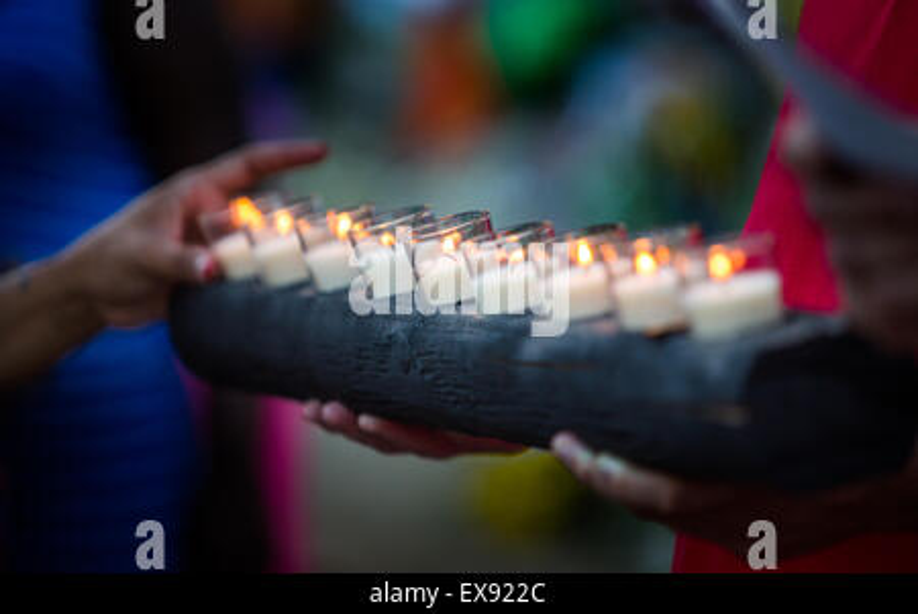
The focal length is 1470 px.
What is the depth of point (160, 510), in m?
1.178
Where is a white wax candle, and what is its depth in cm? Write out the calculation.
Location: (735, 304)
Edge pixels: (688, 317), (780, 292)
Size in the image = √((780 − 688)² + (317 − 292)²) = 95 px
Physical size ≈ 4.5 cm
Depth = focal length × physical size / size in the image = 1470 × 4.5 / 95 = 69.6 cm
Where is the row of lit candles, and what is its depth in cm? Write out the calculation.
Location: (502, 266)
Edge pixels: (205, 233), (780, 294)
Size in the image = √((780 − 205)² + (294 − 233)²) = 578 px
Physical size ≈ 30.8 cm
Depth = focal length × physical size / size in the image = 1470 × 30.8 / 578 = 78.3 cm
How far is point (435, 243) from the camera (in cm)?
81.9
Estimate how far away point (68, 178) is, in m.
1.142
